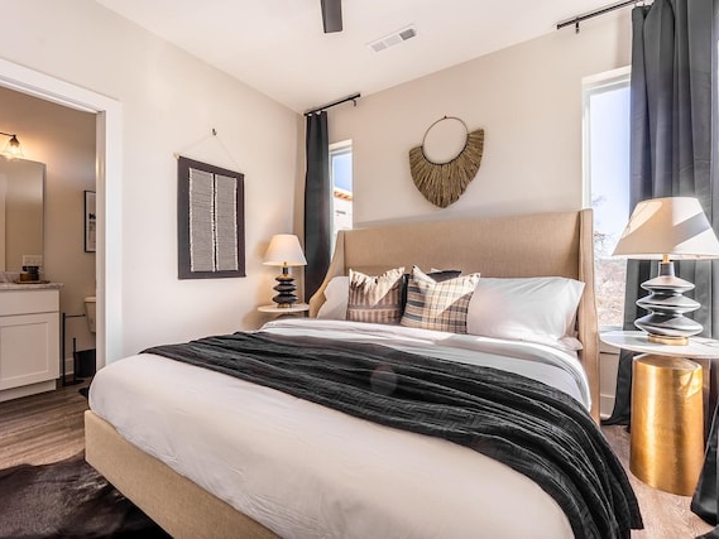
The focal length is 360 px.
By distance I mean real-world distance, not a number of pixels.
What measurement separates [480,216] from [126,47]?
2.81m

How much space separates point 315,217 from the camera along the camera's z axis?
144 inches

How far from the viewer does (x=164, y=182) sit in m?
2.79

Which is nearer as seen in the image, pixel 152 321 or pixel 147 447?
pixel 147 447

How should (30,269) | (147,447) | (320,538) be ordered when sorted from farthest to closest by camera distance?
1. (30,269)
2. (147,447)
3. (320,538)

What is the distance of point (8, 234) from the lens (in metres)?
3.27

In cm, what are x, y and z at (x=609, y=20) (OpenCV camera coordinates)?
(163, -162, 233)

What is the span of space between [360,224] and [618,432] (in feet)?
8.19

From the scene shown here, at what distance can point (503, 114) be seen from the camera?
2.75 meters

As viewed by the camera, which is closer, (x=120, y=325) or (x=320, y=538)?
(x=320, y=538)

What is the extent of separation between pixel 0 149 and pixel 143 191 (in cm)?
174

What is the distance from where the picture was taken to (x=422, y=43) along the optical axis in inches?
107

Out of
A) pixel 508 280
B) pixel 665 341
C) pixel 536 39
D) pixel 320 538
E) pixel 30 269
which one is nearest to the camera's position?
pixel 320 538

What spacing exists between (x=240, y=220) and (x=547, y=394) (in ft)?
9.67

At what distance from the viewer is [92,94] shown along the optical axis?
2.37 m

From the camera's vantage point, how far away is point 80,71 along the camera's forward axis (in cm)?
233

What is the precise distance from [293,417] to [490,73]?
291cm

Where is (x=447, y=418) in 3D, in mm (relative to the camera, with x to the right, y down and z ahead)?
(221, 372, 901)

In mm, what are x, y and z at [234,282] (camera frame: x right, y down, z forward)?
(-1138, 116, 3350)

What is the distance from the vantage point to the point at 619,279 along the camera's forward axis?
2401 millimetres

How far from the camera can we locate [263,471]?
0.88 metres

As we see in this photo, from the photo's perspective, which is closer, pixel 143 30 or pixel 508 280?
pixel 508 280

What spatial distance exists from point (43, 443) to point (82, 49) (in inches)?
95.2
